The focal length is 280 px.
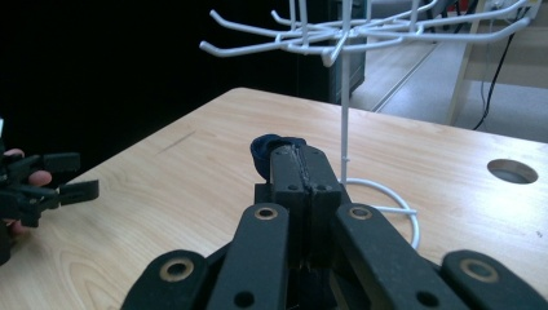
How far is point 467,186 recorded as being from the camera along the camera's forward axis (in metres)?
0.335

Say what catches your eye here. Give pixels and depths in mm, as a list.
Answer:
- rack (345, 97): 228 mm

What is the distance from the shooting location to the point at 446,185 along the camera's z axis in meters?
0.341

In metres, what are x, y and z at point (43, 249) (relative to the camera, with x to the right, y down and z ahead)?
(-0.279, 0.116, 0.338)

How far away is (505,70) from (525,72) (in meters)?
0.065

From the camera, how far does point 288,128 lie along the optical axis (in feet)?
1.623

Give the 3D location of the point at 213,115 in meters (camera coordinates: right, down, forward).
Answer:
(-0.122, -0.080, 0.576)

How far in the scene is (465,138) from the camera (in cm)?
41.1

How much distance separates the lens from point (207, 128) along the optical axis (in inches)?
21.03

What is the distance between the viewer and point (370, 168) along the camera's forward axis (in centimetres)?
38.1

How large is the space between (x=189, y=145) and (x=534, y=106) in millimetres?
2016

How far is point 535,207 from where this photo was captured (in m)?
0.300

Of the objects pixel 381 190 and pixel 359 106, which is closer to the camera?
pixel 381 190

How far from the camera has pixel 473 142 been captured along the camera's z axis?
1.317 ft

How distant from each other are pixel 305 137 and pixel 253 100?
7.77 inches

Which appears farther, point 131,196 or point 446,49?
point 446,49

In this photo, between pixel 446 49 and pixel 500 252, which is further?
pixel 446 49

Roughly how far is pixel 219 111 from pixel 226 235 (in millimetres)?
329
